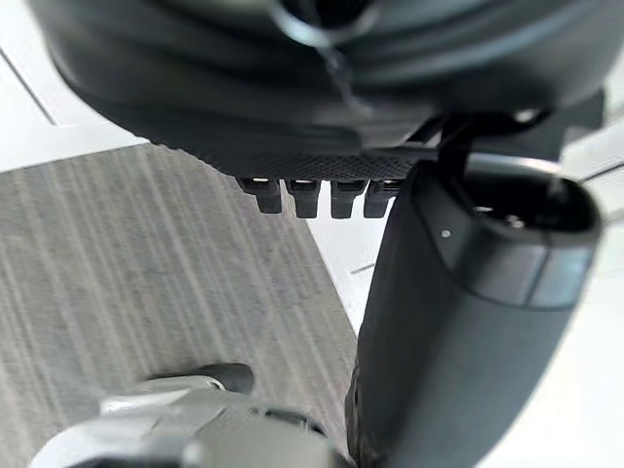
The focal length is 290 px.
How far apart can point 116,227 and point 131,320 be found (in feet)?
0.61

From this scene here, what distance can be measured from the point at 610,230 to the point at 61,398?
2.532 feet

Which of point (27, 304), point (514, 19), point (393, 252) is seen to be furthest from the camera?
point (27, 304)

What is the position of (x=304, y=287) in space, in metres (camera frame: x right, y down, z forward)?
(-0.048, 0.091, 0.683)

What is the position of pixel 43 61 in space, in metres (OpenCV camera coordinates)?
(-0.372, -0.246, 0.374)

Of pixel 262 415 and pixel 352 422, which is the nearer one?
pixel 352 422

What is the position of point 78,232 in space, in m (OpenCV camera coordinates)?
(-0.471, -0.030, 0.556)

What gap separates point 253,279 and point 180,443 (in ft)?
1.91

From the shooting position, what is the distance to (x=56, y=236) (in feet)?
1.78

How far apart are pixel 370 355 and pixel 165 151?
2.334 ft

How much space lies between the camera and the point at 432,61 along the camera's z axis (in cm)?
4.1

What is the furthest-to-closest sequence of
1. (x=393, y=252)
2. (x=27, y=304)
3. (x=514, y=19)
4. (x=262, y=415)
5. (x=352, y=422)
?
(x=27, y=304)
(x=262, y=415)
(x=352, y=422)
(x=393, y=252)
(x=514, y=19)

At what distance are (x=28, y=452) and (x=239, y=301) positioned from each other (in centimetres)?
41.6

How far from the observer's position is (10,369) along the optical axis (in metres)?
0.48

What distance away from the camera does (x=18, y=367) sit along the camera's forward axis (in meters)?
0.48

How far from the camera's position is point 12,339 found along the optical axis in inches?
19.29

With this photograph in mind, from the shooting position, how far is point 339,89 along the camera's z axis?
0.151ft

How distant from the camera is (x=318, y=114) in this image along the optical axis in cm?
5.0

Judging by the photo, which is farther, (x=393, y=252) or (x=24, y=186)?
(x=24, y=186)

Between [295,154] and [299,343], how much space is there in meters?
0.63

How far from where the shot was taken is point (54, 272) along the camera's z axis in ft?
1.74

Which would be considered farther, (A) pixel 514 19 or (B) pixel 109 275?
(B) pixel 109 275

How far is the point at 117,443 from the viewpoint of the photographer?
0.09m
